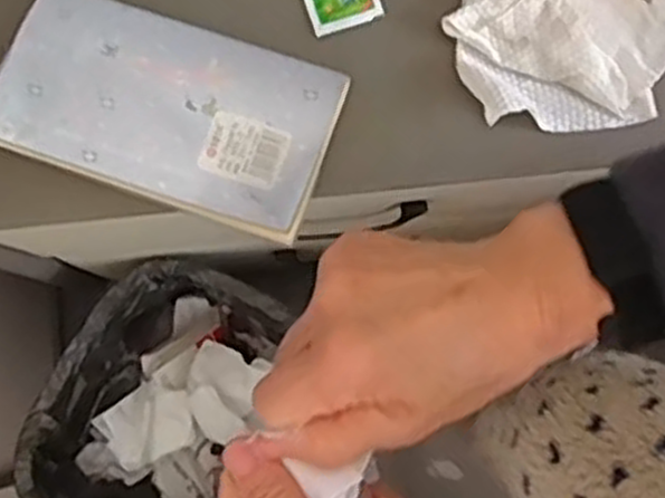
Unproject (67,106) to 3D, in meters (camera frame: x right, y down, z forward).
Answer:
(-0.137, -0.074, 0.458)

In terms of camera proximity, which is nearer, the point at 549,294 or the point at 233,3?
the point at 549,294

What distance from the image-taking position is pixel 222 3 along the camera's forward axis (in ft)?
1.592

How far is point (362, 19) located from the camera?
1.585 ft

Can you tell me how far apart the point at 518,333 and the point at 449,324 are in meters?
0.025

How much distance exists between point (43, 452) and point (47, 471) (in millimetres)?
15

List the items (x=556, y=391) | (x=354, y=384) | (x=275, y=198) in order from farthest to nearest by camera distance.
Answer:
(x=556, y=391), (x=275, y=198), (x=354, y=384)

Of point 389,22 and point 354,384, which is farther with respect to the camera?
point 389,22

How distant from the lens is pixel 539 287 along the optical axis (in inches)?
12.53

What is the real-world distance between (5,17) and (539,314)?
1.147 ft

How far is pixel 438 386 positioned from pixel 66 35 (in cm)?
28.5

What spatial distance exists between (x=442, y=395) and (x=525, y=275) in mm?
53

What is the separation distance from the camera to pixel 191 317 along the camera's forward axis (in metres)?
0.808

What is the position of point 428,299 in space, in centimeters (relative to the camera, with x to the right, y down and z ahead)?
(3.5, 1.8, 32.2)

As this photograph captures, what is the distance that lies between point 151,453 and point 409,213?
320 millimetres

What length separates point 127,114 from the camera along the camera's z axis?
0.455 m

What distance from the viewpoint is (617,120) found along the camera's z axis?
470 millimetres

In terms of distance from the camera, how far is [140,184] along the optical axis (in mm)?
451

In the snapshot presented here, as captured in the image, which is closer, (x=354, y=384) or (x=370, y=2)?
(x=354, y=384)

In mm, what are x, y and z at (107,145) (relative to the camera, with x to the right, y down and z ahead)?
(-115, -53, 453)

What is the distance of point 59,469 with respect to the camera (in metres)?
0.689

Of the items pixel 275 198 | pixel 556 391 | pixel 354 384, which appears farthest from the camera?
pixel 556 391

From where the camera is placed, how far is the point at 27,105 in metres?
0.458
